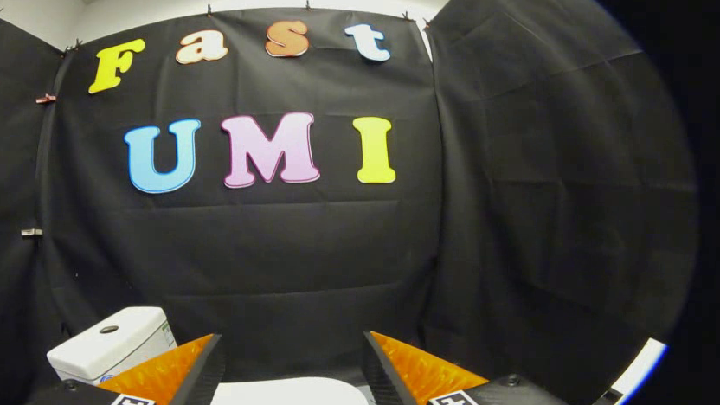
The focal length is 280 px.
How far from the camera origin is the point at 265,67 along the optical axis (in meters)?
1.072

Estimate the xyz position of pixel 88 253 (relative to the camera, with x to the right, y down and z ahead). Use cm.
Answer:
(-96.6, 19.4, 66.1)

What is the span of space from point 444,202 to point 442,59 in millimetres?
831

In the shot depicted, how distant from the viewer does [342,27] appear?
122.0cm

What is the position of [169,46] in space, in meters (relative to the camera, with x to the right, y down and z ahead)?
(-0.867, -0.943, 0.972)

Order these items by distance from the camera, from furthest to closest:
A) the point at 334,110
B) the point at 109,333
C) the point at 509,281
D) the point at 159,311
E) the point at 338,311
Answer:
the point at 334,110 > the point at 338,311 > the point at 509,281 > the point at 159,311 > the point at 109,333

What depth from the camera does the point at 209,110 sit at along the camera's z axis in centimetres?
94.8

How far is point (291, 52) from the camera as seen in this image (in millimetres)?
1124

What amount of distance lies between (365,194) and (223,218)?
51.5 cm

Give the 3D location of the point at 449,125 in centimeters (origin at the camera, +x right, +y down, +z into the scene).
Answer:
(41.4, -39.1, 119.5)

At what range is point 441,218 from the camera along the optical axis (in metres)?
1.165

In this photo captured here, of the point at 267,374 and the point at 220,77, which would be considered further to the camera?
the point at 220,77

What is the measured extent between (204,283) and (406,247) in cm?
76.2

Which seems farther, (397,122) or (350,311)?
(397,122)

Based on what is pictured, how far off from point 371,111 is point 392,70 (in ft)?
1.063

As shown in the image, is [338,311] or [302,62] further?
[302,62]

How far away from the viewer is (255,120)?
38.87 inches

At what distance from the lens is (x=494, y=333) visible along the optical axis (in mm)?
830

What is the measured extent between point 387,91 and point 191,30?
42.30 inches

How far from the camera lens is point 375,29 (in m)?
1.271

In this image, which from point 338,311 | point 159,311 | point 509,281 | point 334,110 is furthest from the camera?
point 334,110

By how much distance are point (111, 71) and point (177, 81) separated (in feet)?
1.483

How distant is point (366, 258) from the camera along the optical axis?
3.345 ft
